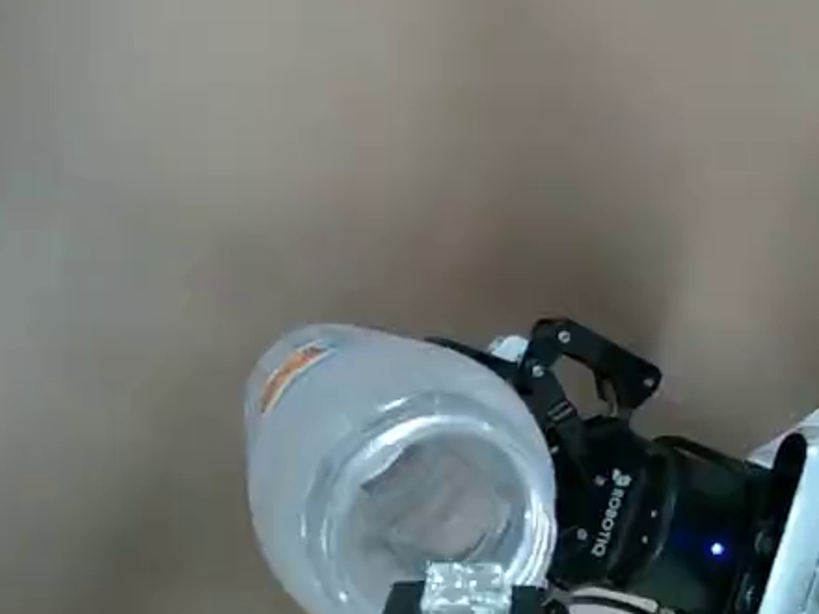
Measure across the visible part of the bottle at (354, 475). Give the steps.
Physical span ≈ 8.4 cm
Opposite edges: (251, 513), (529, 413)
Span in pixels = √((529 − 251)² + (513 − 413)²) = 295 px
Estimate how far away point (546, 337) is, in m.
0.313
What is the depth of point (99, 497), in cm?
36.1
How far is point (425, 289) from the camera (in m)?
0.408
